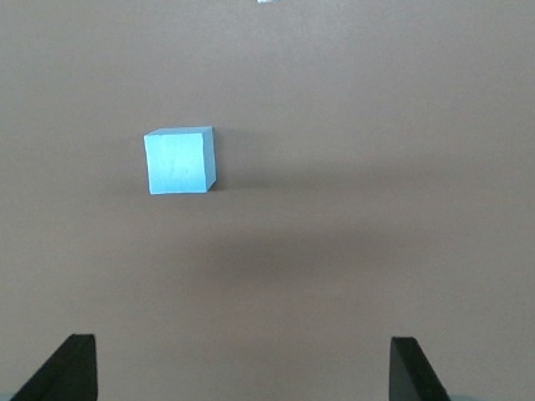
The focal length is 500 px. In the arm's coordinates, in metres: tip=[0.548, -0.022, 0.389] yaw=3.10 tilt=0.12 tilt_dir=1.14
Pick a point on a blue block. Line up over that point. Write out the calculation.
Blue block: pixel (179, 152)
Going straight down, the gripper lands at: (283, 144)
Offset right in the picture ≈ -0.100 m
Offset up in the picture ≈ 0.004 m
Picture right, in the arm's axes = (cos(yaw), sin(yaw)) = (cos(3.10), sin(3.10)) = (-0.999, 0.042)
Picture up, in the arm's axes = (-sin(yaw), cos(yaw)) = (-0.042, -0.999)
Move = offset right * picture right + offset up * picture up = -0.100 * (-0.999, 0.042) + 0.004 * (-0.042, -0.999) = (0.100, -0.008) m
Goal = tip + move = (0.548, -0.022) + (0.100, -0.008) = (0.648, -0.030) m
Distance to move = sqrt(0.100^2 + (-0.008)^2) = 0.100 m
Lined up to begin with (within 0.02 m)? 0.100 >= 0.02, so no
